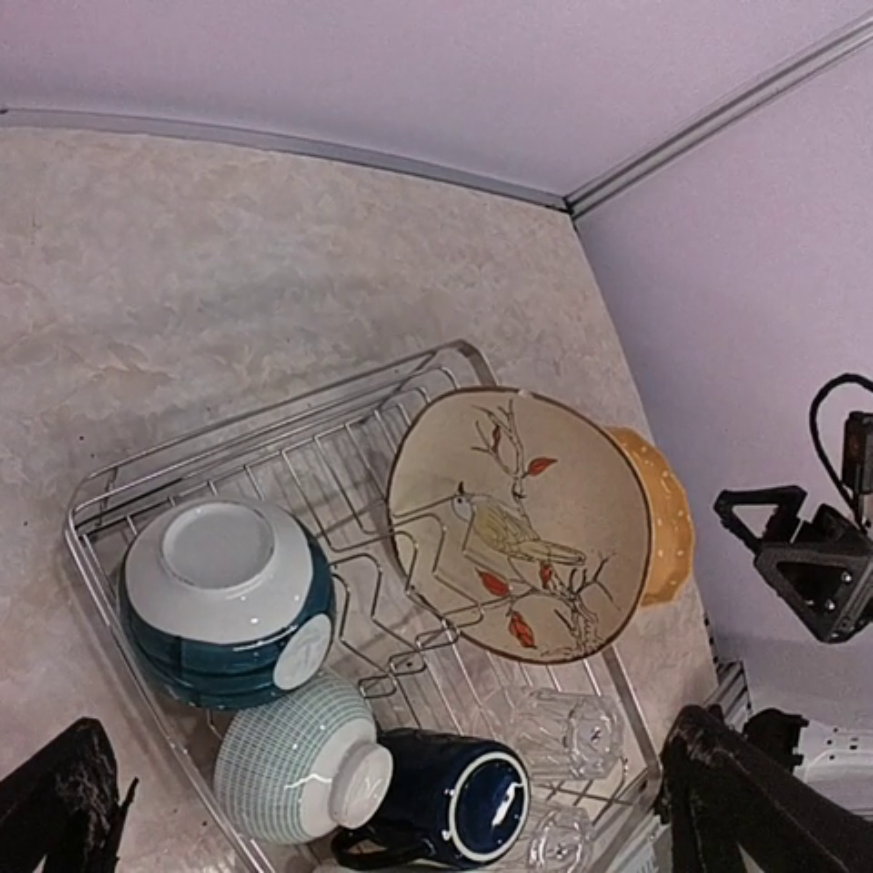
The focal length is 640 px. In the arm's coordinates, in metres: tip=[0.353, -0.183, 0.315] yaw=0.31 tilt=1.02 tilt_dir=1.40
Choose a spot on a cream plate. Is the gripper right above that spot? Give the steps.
Cream plate: pixel (521, 508)
Where the gripper would land: (69, 699)
Offset right in the picture ≈ 0.253 m
Offset up in the picture ≈ 0.128 m
Picture right, in the arm's axes = (cos(yaw), sin(yaw)) = (cos(0.31), sin(0.31)) = (0.952, 0.305)
Picture up, in the arm's axes = (-sin(yaw), cos(yaw)) = (-0.305, 0.952)
Move = offset right · picture right + offset up · picture up = 0.253 · (0.952, 0.305) + 0.128 · (-0.305, 0.952) = (0.202, 0.199) m
Goal = tip + move = (0.353, -0.183) + (0.202, 0.199) = (0.555, 0.016) m
Length of the move = √(0.202² + 0.199²) = 0.284 m
Lined up (within 0.02 m)? 0.284 ≥ 0.02, so no
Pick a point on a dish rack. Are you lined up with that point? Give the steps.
Dish rack: pixel (311, 453)
Where the gripper would land: (69, 699)
Offset right in the picture ≈ 0.160 m
Offset up in the picture ≈ 0.185 m
Picture right, in the arm's axes = (cos(yaw), sin(yaw)) = (cos(0.31), sin(0.31)) = (0.952, 0.305)
Picture up, in the arm's axes = (-sin(yaw), cos(yaw)) = (-0.305, 0.952)
Move = offset right · picture right + offset up · picture up = 0.160 · (0.952, 0.305) + 0.185 · (-0.305, 0.952) = (0.096, 0.225) m
Goal = tip + move = (0.353, -0.183) + (0.096, 0.225) = (0.449, 0.042) m
Length of the move = √(0.096² + 0.225²) = 0.245 m
Lined up (within 0.02 m)? 0.245 ≥ 0.02, so no
